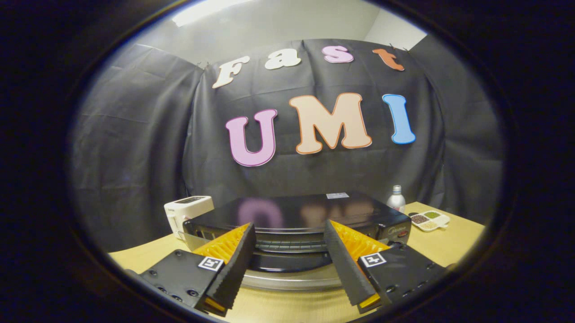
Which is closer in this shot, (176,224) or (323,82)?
(176,224)

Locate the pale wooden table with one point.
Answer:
(453, 244)

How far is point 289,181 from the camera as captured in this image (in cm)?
66.2

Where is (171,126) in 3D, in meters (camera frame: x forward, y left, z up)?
(0.665, 0.767, 0.301)

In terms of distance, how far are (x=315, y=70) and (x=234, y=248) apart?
0.88 m

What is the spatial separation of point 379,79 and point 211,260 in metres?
0.96

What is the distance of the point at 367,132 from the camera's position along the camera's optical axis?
58.5cm

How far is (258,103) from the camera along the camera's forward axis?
0.69m

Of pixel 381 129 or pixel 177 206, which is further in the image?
pixel 381 129

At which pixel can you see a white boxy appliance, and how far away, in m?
(186, 211), 0.390 m

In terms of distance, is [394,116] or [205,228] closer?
[205,228]

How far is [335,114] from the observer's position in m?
0.60

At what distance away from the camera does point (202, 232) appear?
0.18 m

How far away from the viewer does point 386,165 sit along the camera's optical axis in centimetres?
58.0

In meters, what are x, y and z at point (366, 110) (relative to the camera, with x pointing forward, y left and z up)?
(0.579, -0.350, 0.306)

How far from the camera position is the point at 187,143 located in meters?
0.77

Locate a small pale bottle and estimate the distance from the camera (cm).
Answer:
(396,199), 33.6 cm

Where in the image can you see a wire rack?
[290,244]

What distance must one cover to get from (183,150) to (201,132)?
0.19 meters

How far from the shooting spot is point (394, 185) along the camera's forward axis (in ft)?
1.90

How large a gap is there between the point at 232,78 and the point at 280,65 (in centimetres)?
33.3
